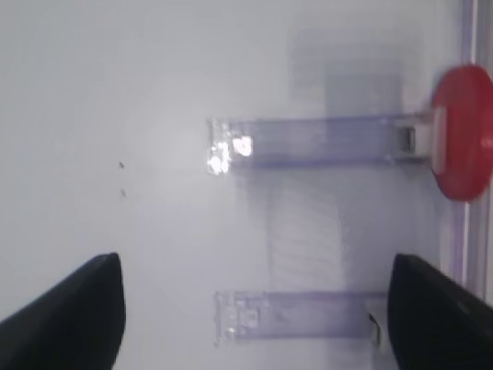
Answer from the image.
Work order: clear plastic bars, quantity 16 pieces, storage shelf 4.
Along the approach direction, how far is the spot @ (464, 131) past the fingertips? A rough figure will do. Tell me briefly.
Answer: Still 138 mm.
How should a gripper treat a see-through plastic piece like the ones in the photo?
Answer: Grip gently to avoid cracking it
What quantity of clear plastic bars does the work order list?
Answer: The work order lists 16 pieces.
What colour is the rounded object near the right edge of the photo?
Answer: Red
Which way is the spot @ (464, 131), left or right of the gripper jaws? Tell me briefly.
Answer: Going by the photo, right.
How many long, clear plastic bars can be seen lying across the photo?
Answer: Two
